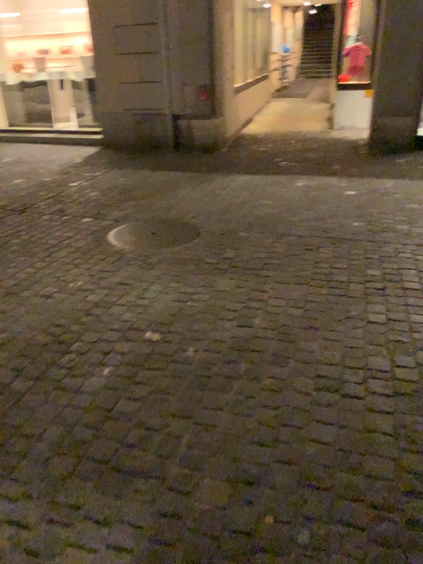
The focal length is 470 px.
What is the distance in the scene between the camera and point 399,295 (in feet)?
8.65

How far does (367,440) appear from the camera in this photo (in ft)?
5.46

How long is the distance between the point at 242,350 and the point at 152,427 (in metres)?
0.61

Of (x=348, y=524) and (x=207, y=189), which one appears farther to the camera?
(x=207, y=189)

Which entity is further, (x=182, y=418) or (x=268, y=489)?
(x=182, y=418)

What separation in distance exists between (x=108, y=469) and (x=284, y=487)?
0.59 m

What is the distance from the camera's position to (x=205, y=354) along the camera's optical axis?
2.15 m

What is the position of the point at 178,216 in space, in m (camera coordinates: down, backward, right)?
(-0.53, -4.16, -0.29)

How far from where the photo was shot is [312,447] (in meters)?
1.64

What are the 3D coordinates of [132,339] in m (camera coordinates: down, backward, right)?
(0.31, -2.28, -0.38)

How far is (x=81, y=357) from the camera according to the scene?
2154 millimetres

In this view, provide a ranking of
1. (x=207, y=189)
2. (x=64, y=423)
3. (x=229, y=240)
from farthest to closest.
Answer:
1. (x=207, y=189)
2. (x=229, y=240)
3. (x=64, y=423)

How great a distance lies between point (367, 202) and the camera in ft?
14.2

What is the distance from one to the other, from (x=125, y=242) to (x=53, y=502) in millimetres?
2314

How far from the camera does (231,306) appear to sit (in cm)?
256

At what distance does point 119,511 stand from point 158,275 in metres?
1.70

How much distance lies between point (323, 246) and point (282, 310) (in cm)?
104

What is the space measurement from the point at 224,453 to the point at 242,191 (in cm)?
351

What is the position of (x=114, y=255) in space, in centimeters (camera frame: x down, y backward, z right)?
(-14, -332, -68)

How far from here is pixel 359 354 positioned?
83.6 inches

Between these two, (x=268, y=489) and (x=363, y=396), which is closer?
(x=268, y=489)

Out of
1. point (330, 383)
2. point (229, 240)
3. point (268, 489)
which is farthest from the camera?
point (229, 240)

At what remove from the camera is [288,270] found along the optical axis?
2.98 metres
